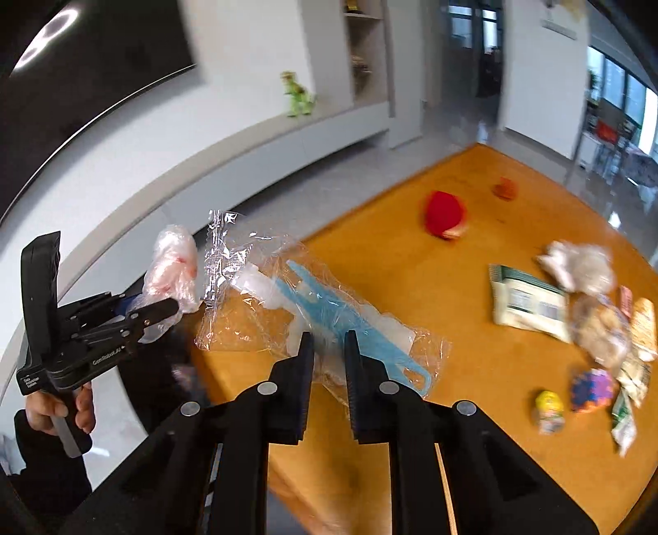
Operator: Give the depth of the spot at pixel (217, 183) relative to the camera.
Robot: 0.832 meters
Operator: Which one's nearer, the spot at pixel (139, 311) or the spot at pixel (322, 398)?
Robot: the spot at pixel (139, 311)
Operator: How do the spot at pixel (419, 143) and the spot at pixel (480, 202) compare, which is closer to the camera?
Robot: the spot at pixel (480, 202)
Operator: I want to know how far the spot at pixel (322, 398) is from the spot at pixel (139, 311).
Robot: 0.177 meters
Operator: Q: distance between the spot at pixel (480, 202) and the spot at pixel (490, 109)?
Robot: 3.348 meters
